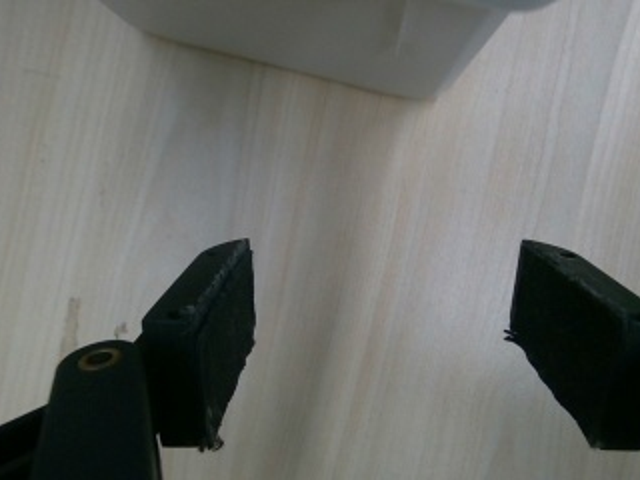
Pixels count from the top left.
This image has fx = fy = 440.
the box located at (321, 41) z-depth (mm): 162
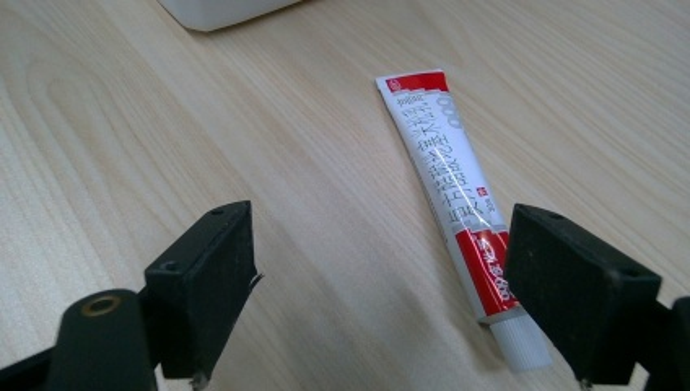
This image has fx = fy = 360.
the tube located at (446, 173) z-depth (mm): 140
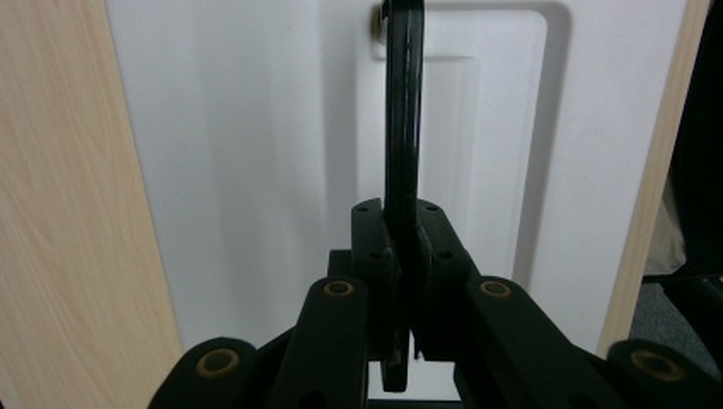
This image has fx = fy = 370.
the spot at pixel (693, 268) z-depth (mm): 401
